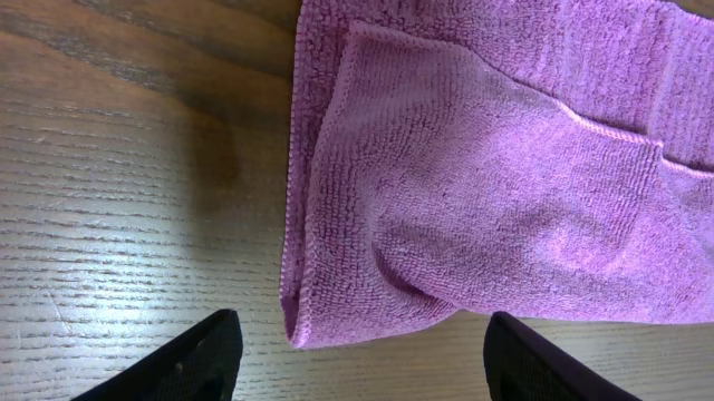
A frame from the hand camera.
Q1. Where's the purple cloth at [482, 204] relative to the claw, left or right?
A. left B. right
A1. B

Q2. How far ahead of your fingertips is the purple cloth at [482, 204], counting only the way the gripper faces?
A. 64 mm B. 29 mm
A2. A

